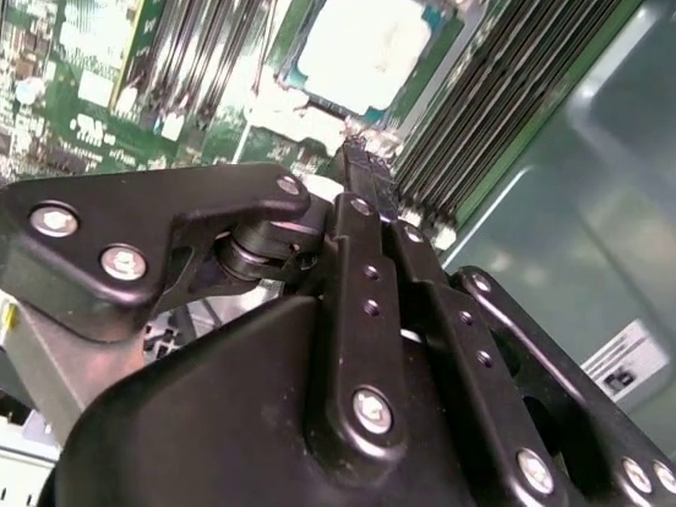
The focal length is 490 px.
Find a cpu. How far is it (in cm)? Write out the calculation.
Location: (361, 36)
Opposite edges: (316, 19), (409, 73)
Size in the image = √((409 − 316)² + (73 − 19)²) = 108 px
Real size ≈ 4.3 cm
Distance from the camera = focal length × real size / size in the image = 490 × 4.3 / 108 = 19.5 cm
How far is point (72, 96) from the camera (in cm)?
21.2
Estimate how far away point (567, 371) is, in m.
0.099
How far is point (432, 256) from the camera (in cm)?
12.0
